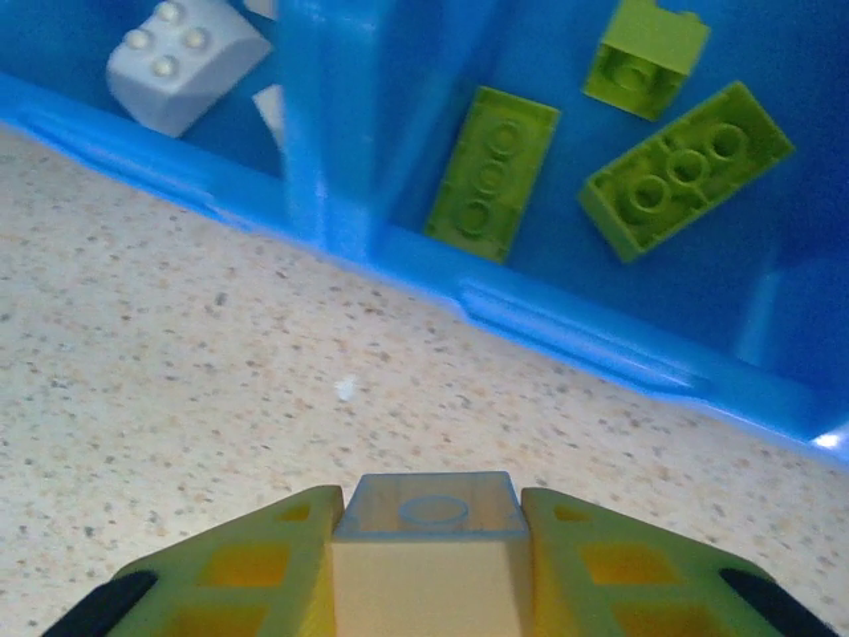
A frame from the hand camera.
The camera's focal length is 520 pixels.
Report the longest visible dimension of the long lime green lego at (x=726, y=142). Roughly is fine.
7 centimeters
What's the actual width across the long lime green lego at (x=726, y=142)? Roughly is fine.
3 centimeters
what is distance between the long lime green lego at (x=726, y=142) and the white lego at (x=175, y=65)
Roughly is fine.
21 centimeters
